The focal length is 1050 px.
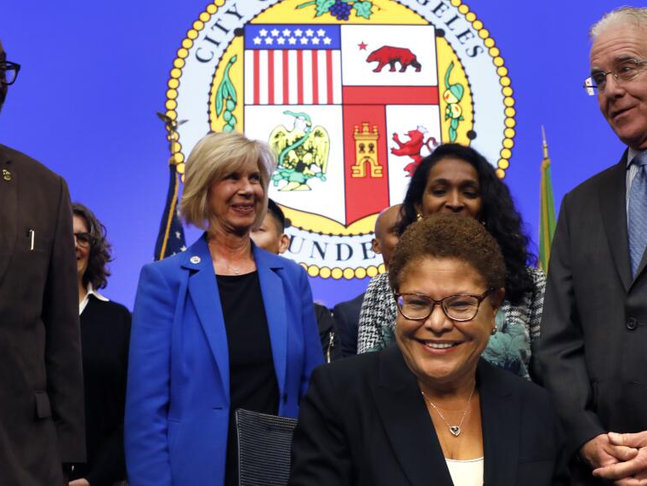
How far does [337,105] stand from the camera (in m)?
5.43

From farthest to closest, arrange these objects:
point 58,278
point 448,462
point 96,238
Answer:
1. point 96,238
2. point 58,278
3. point 448,462

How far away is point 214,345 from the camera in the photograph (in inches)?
120

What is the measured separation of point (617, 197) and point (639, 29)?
0.44 m

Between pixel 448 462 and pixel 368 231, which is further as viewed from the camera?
pixel 368 231

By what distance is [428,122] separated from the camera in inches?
212

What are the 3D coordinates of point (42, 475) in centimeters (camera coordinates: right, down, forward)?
(-64, 53, 245)

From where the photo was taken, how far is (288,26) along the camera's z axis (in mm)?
5459

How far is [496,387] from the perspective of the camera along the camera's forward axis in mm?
2175

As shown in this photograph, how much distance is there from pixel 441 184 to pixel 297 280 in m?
0.54

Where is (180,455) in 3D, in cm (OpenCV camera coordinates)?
(-40, 59, 295)

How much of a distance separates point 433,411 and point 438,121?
338 cm

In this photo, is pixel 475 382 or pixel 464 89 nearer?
pixel 475 382

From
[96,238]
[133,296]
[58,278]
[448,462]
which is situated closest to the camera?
[448,462]

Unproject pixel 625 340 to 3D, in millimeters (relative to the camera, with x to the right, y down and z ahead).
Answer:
(683, 219, 2345)

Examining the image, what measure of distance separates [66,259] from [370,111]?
300 centimetres

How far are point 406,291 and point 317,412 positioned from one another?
1.15ft

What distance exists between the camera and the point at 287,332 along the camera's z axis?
3108 mm

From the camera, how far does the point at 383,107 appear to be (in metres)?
5.42

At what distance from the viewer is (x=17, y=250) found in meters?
2.48

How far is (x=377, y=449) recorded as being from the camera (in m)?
1.99

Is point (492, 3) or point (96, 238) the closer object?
point (96, 238)

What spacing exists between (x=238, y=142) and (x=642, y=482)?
1.75m
